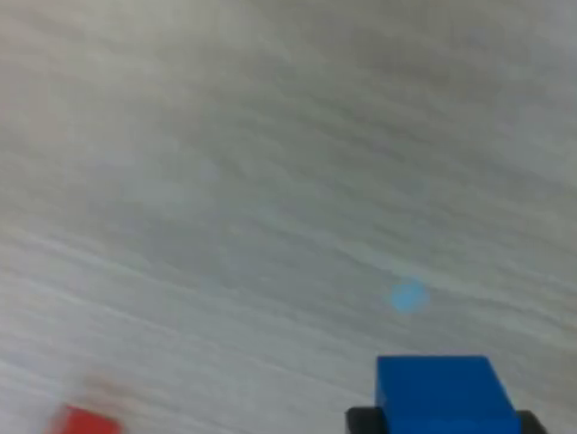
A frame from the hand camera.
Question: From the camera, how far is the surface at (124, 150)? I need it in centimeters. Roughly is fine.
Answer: 28 cm

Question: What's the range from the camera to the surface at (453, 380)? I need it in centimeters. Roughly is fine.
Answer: 15 cm

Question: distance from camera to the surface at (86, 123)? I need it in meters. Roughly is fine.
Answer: 0.27 m

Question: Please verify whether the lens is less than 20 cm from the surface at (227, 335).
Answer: no

